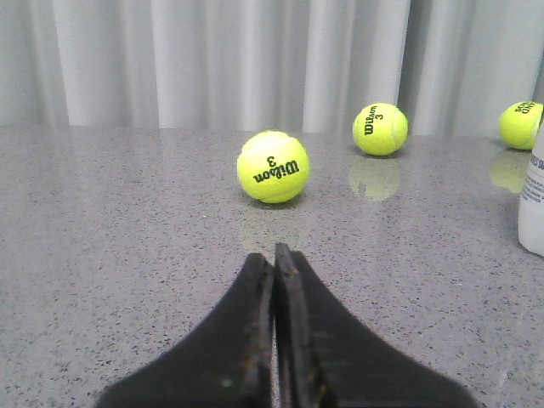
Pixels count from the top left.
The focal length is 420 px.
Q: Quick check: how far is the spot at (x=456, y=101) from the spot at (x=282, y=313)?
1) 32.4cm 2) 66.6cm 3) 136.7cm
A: 2
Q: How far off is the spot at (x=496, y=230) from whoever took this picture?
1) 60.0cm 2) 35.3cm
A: 2
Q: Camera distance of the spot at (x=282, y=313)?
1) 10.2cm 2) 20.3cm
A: 1
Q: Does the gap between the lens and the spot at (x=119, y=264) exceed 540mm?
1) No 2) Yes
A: 1
